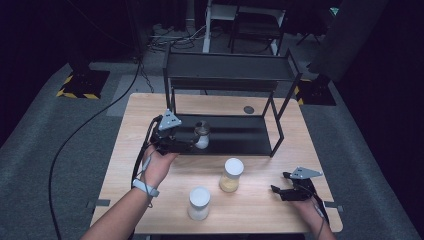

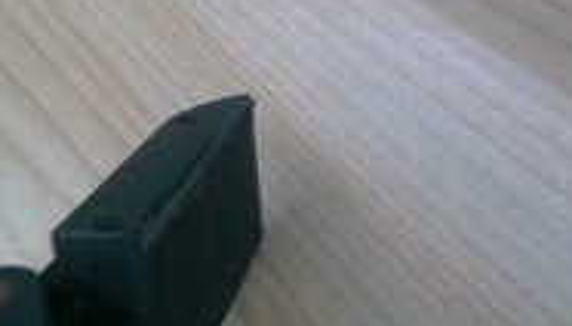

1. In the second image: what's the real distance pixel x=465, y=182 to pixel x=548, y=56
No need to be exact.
around 4 cm
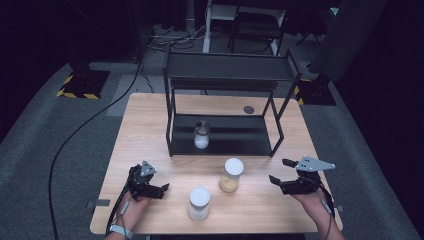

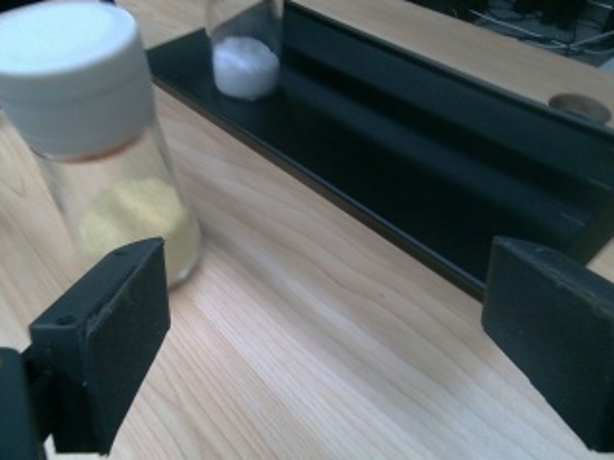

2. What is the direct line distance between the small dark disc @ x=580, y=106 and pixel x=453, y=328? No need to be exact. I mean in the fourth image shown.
around 26 cm
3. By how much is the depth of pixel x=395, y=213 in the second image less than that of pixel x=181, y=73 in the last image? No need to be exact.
22 cm
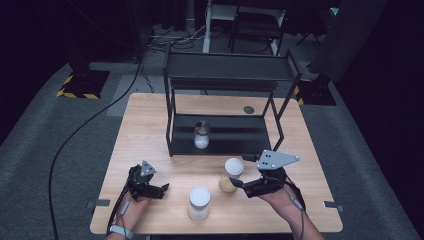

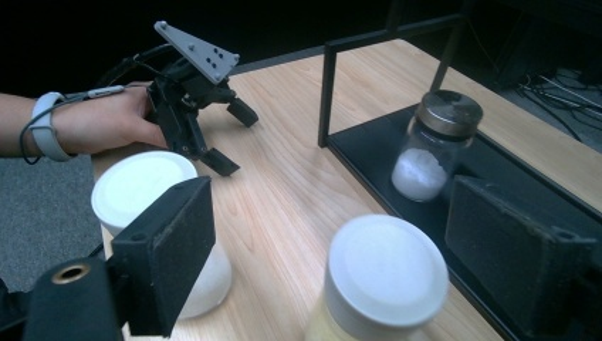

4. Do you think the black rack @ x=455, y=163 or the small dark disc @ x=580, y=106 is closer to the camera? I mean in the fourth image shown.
the black rack
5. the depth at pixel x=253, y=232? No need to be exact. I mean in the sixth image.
around 29 cm
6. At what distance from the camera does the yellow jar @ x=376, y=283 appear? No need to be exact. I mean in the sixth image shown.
around 13 cm
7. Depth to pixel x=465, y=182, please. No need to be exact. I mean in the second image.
around 14 cm
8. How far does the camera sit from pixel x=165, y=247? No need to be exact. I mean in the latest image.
around 7 cm
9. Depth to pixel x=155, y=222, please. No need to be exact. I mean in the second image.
around 7 cm
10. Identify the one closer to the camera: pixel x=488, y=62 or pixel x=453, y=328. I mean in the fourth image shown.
pixel x=453, y=328
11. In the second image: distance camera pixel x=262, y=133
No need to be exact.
around 16 cm
